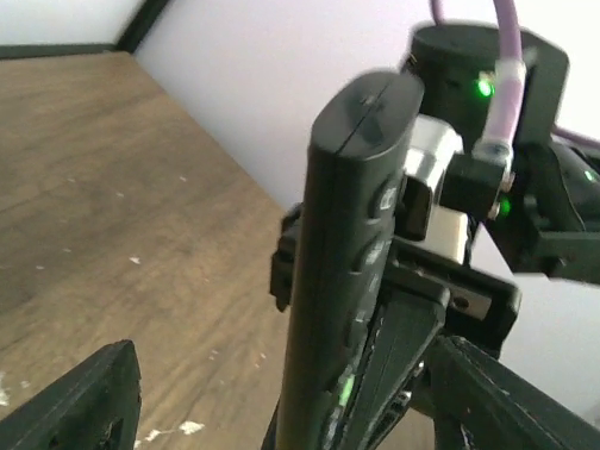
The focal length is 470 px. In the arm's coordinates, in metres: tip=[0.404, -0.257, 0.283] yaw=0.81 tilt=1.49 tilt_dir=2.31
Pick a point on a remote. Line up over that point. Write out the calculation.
Remote: at (362, 130)
Where the gripper would land: (283, 366)
Gap right in the picture ≈ -0.022 m (measured parallel to the ground, though from here the point appears right of the landing spot)
Gap up in the picture ≈ 0.006 m
Picture right, in the arm's axes = (cos(yaw), sin(yaw)) = (cos(0.81), sin(0.81)) = (0.689, 0.724)
Picture up, in the arm's axes = (-sin(yaw), cos(yaw)) = (-0.724, 0.689)
Move = gap right * picture right + gap up * picture up = -0.022 * (0.689, 0.724) + 0.006 * (-0.724, 0.689) = (-0.020, -0.012) m
New position = tip + move = (0.404, -0.257) + (-0.020, -0.012) = (0.384, -0.269) m
Length of the move = sqrt((-0.020)^2 + (-0.012)^2) = 0.023 m
Lined up before moving (within 0.02 m)? 0.023 >= 0.02, so no
